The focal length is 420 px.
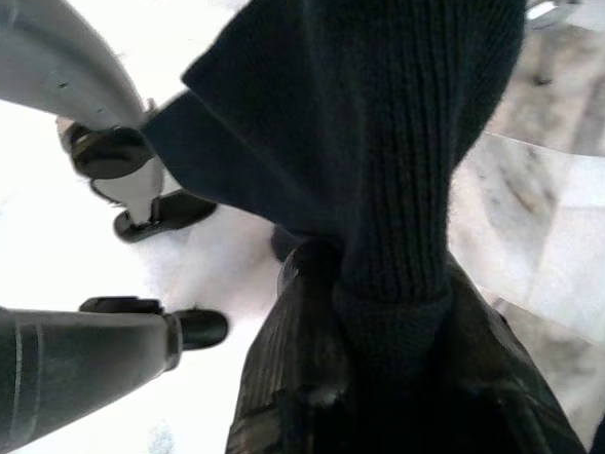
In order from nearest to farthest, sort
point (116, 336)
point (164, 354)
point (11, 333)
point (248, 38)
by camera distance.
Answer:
point (248, 38)
point (11, 333)
point (116, 336)
point (164, 354)

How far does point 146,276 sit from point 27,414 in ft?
1.689

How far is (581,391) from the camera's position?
81.8cm

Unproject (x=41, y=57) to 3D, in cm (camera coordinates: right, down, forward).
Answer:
(-17.5, -11.4, 27.2)

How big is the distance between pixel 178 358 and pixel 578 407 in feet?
2.620

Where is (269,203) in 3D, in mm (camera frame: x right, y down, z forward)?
(-8, -5, 98)

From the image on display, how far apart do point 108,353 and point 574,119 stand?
99.6 cm

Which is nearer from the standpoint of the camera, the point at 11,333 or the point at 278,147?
the point at 278,147

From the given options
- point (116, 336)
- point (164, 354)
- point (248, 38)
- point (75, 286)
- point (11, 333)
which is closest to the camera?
point (248, 38)

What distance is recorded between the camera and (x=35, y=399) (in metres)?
0.244

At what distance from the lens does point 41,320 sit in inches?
10.24

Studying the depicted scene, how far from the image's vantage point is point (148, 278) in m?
0.740

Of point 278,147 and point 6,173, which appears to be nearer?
point 278,147

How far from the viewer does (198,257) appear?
2.456 feet

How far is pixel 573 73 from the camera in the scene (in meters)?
0.901

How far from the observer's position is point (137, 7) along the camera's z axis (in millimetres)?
836

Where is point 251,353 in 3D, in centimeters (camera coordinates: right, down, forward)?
(-0.7, 1.8, 6.1)

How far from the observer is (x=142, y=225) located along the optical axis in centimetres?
70.5

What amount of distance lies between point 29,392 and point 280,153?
0.812 ft

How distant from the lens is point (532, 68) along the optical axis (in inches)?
35.05

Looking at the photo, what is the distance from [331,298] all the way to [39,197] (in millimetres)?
853

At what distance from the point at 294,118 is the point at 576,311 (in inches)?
37.75

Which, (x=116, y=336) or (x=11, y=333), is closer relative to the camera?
(x=11, y=333)
